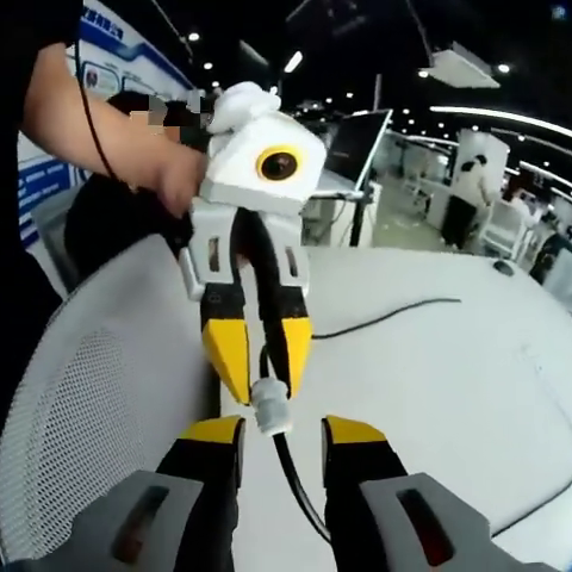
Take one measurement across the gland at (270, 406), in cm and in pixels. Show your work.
Real size ≈ 1.8 cm
Edges: (254, 409), (289, 403)
Size in pixels = sqrt((289 - 254)^2 + (409 - 403)^2) = 36 px
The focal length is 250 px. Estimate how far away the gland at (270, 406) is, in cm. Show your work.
Distance from the camera = focal length * real size / size in pixels = 250 * 1.8 / 36 = 12.5 cm
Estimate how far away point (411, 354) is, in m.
0.341
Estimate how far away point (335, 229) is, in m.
2.008
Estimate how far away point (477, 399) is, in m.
0.256
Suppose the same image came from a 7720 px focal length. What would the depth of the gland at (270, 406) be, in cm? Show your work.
Distance from the camera = focal length * real size / size in pixels = 7720 * 1.8 / 36 = 386.0 cm
